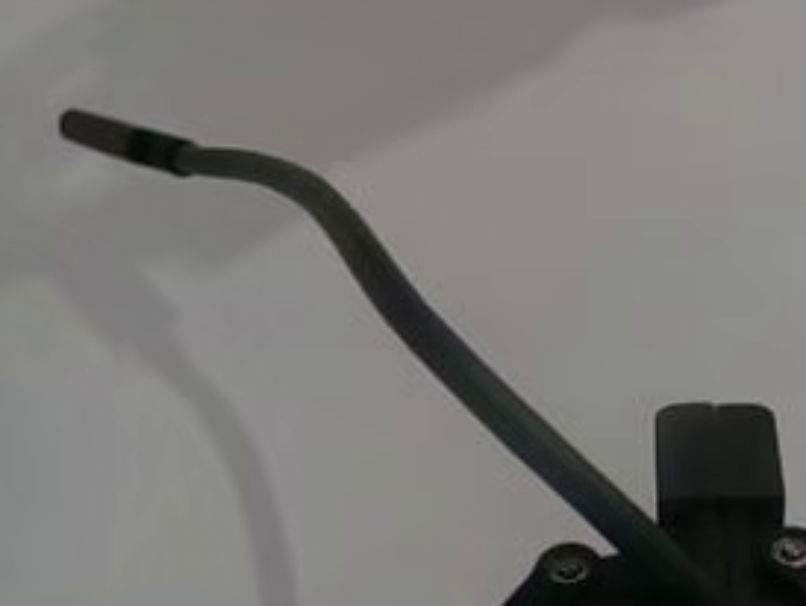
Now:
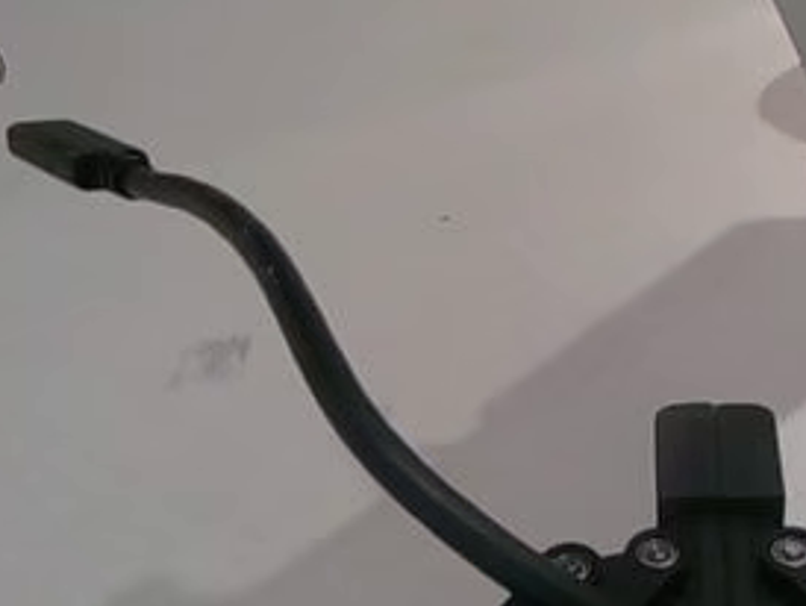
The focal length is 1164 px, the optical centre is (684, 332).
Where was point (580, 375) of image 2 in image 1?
out of view
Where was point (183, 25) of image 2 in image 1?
out of view
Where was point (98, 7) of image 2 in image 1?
out of view
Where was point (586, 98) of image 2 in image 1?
out of view
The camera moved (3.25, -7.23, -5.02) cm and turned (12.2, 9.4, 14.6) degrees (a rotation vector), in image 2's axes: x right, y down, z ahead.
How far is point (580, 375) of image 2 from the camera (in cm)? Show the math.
Same point in image 1: out of view, so can't triangulate
Estimated depth: about 36.0 cm
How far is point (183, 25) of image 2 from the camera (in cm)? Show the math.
Same point in image 1: out of view, so can't triangulate
Estimated depth: about 51.6 cm
